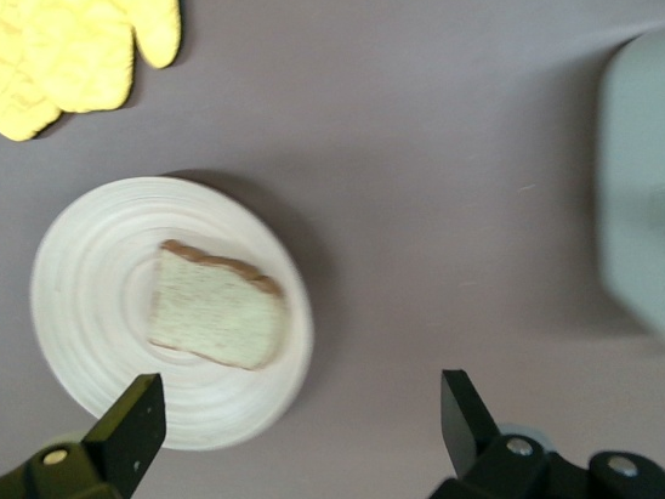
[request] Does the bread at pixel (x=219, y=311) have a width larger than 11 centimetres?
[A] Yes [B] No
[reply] A
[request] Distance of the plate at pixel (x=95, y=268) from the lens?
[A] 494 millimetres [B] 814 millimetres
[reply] A
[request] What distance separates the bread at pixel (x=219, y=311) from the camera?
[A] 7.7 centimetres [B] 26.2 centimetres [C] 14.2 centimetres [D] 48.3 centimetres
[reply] D
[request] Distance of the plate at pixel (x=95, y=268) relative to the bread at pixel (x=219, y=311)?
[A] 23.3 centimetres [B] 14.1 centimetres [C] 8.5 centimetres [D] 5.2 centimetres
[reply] B
